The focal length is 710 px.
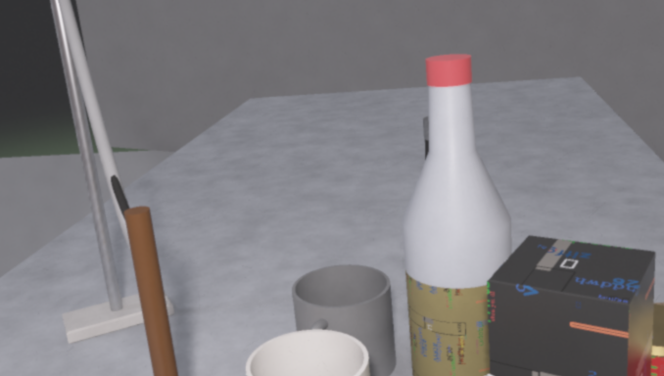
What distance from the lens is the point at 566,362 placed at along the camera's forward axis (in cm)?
39.5

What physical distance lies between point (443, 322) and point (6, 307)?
61.5 centimetres

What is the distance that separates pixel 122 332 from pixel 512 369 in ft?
1.662

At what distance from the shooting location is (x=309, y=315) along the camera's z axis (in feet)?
2.085

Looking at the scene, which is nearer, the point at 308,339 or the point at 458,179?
the point at 458,179

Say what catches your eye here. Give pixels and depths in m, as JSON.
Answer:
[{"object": "mug", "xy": [352, 318], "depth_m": 0.626}, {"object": "bottle", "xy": [451, 242], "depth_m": 0.479}]

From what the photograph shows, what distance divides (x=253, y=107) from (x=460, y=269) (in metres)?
1.596

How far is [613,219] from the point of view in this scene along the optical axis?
0.978 m

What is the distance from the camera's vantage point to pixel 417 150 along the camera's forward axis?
141.1cm

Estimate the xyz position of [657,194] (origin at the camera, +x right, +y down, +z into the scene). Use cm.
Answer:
(47.3, 0.9, 105.6)

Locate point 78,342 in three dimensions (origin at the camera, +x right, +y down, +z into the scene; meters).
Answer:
(-0.278, 0.169, 0.776)

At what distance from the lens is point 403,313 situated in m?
0.776

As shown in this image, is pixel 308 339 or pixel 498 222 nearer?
pixel 498 222

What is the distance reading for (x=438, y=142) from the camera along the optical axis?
0.485m

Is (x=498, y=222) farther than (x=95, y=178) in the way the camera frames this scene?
No

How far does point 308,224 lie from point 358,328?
1.458 feet

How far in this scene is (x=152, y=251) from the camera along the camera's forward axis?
1.624 ft

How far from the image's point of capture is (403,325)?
0.751 meters
